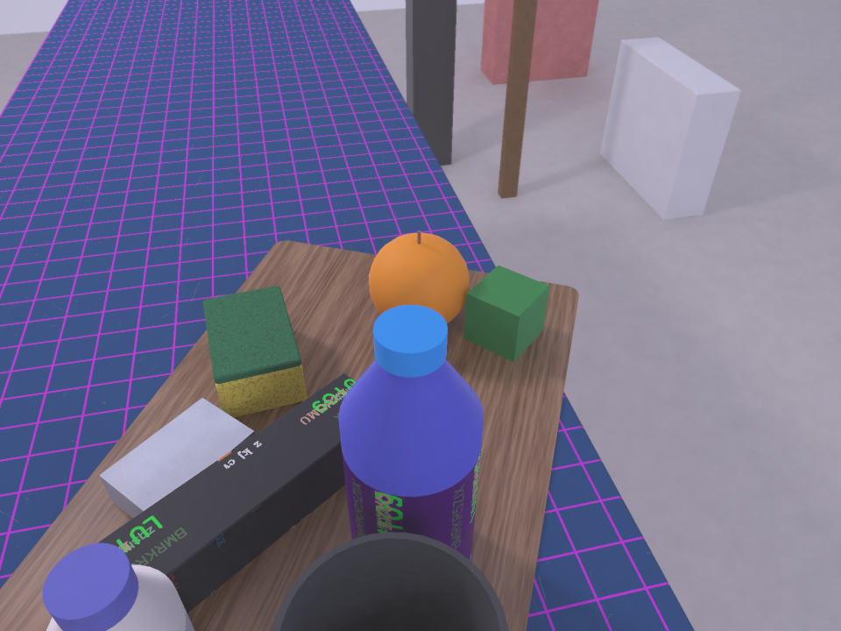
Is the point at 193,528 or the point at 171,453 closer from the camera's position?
the point at 193,528

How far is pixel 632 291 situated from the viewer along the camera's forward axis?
2.12 m

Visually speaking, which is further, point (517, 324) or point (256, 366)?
point (517, 324)

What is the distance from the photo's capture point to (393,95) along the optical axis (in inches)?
35.07

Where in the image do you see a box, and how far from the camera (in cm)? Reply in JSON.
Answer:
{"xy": [242, 499], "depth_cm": 35.9}

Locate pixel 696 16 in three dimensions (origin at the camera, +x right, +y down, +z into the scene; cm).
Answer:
(176.5, -191.6, 434.0)

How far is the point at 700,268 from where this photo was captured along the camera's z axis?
2211mm

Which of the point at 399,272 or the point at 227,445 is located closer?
the point at 227,445

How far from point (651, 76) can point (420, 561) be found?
243.8 cm

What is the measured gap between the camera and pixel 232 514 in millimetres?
352

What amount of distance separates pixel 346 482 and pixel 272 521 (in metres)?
0.08

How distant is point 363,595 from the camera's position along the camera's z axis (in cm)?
29.1

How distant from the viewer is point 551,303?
1.814 feet

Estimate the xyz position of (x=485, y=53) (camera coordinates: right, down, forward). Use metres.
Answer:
(0.333, -1.336, 3.460)

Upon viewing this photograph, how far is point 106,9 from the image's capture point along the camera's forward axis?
1.19 metres

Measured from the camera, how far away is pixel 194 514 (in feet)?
1.16

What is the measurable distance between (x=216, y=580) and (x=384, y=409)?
0.16 metres

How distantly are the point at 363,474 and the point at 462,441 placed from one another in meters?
0.04
